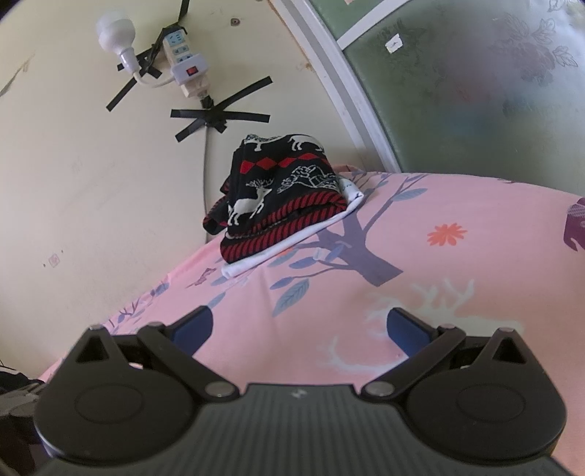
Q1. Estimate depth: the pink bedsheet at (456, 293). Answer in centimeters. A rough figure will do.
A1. about 14cm

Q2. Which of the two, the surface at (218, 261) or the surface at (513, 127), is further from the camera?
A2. the surface at (218, 261)

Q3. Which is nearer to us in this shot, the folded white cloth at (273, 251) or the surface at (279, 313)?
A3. the surface at (279, 313)

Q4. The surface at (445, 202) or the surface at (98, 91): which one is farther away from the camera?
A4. the surface at (98, 91)

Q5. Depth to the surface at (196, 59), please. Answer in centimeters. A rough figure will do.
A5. about 40cm

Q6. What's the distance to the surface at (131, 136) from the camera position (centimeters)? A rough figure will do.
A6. about 45cm

